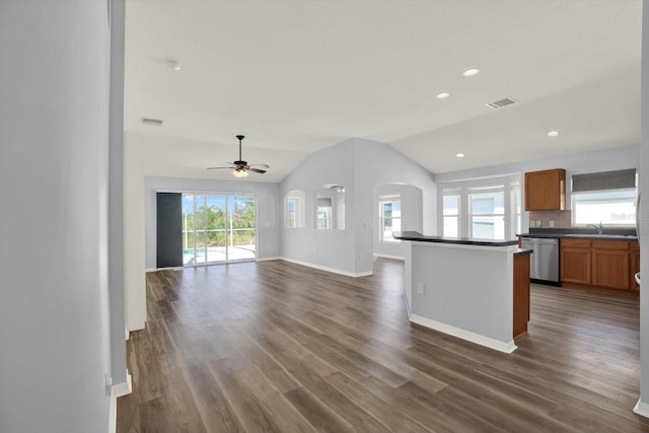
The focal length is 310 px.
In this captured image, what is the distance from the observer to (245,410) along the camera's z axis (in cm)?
215

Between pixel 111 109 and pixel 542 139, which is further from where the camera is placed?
pixel 542 139

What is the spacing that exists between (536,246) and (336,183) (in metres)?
4.34

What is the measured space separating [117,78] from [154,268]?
670 centimetres

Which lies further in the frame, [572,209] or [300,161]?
[300,161]

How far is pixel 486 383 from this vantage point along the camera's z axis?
2.44 m

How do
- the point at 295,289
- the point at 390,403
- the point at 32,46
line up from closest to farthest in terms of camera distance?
1. the point at 32,46
2. the point at 390,403
3. the point at 295,289

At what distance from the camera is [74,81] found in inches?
27.4

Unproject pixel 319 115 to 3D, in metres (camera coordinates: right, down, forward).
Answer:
(-0.08, -1.73, 5.25)

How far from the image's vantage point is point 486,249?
317 centimetres

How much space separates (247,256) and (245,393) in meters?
7.38

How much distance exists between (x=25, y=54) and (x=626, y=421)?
3.25 m

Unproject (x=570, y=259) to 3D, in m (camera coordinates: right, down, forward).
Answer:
(4.51, 0.78, 5.65)

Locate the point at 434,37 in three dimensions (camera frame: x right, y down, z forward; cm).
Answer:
(107, -174, 299)

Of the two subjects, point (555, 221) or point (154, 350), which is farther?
point (555, 221)

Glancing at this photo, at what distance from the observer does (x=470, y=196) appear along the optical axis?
27.5 ft

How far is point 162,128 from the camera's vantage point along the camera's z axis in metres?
5.86

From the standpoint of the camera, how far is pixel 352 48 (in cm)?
317

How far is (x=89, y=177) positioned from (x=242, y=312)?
11.9ft

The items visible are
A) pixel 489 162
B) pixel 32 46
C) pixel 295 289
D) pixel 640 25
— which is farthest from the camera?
pixel 489 162

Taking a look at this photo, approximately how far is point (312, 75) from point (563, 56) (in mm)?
2802

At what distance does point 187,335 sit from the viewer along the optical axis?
138 inches

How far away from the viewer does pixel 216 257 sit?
8984 millimetres
